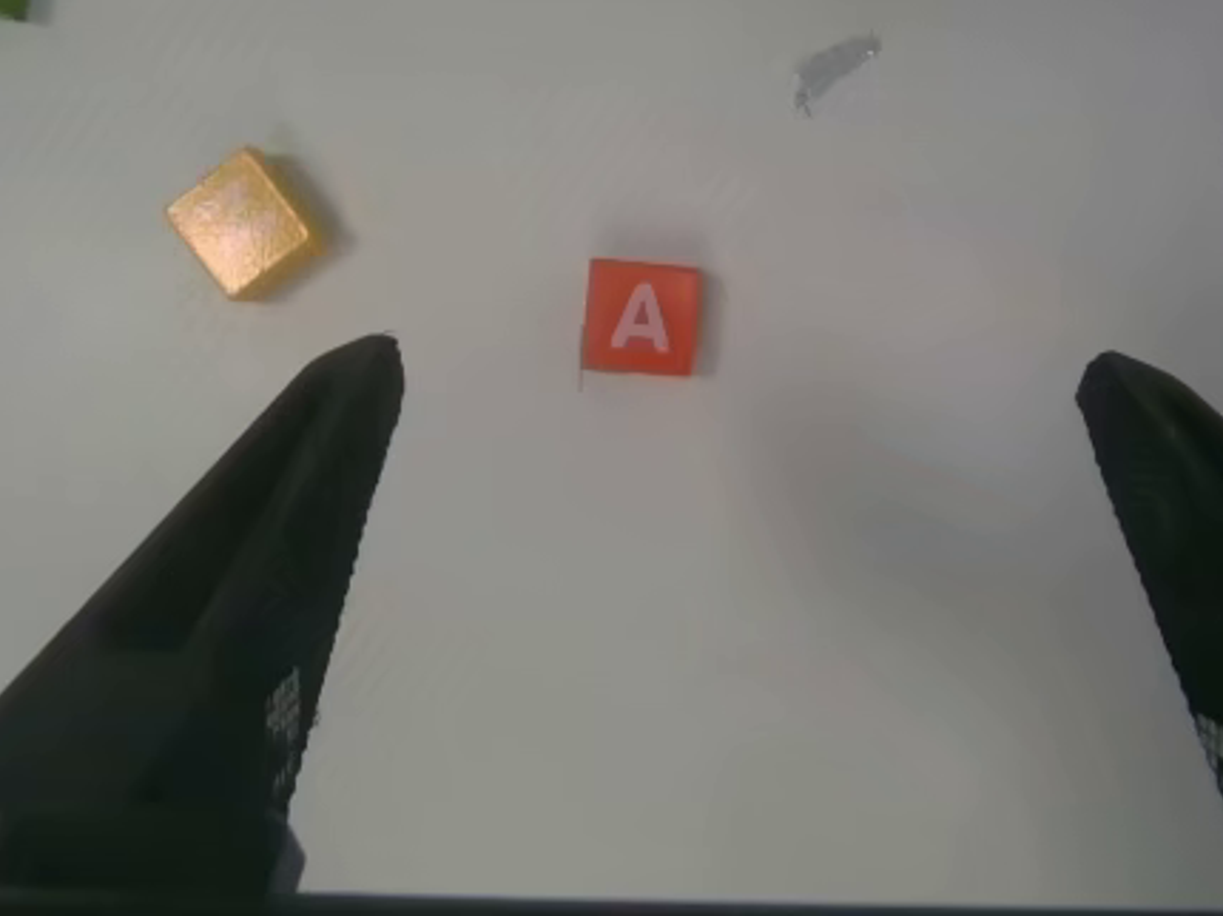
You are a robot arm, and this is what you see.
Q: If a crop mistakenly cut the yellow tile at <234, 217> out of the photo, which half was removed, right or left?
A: left
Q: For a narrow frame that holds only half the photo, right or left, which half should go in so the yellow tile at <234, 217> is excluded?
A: right
